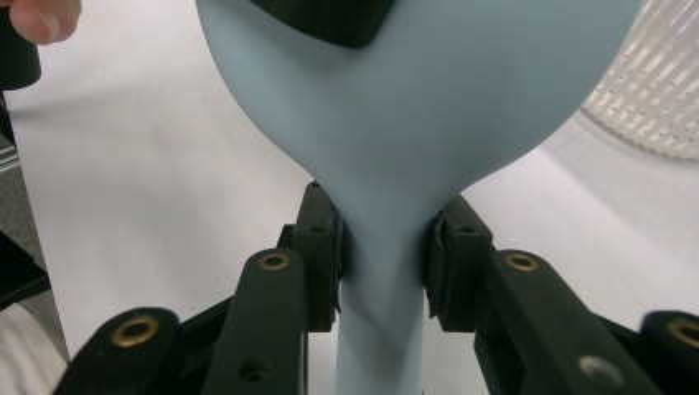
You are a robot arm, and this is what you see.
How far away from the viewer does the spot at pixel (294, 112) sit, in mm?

~72 mm

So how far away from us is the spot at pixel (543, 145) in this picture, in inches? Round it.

~9 in

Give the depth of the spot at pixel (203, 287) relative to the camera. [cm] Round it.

~17 cm

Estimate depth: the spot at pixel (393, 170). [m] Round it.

~0.08 m

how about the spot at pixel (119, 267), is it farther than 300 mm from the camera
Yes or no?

no

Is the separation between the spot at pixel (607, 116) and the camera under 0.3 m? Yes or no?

yes

